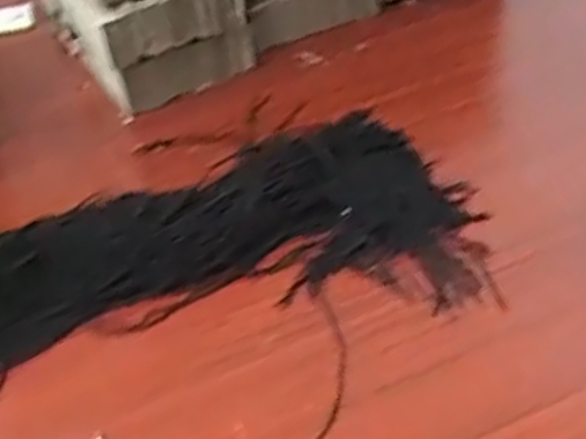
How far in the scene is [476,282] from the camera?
0.432 meters

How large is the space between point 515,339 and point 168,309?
15.7 centimetres

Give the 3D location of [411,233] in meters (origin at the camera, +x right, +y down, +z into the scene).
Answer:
(0.057, 0.007, 0.450)

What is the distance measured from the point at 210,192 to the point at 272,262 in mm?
47

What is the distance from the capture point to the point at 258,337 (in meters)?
0.413

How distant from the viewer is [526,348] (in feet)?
1.320

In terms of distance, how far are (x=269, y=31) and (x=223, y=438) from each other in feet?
0.990

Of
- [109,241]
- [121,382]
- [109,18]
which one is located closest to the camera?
[121,382]

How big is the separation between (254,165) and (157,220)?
57mm

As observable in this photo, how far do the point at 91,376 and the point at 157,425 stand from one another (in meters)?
0.043

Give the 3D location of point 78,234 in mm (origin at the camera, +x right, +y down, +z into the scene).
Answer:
(-103, 7, 437)

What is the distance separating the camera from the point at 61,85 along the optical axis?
25.70 inches

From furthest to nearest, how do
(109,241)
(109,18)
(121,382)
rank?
(109,18) > (109,241) > (121,382)

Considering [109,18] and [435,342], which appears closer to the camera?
[435,342]

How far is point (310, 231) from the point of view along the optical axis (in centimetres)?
45.0

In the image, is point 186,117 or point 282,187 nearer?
point 282,187

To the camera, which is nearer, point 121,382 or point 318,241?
point 121,382

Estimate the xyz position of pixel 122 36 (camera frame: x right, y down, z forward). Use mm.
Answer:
(-97, -104, 518)

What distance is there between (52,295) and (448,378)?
184mm

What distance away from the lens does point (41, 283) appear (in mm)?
425

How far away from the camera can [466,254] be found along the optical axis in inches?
17.42

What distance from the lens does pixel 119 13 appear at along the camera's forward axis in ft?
1.677

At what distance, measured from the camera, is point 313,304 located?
0.428 m
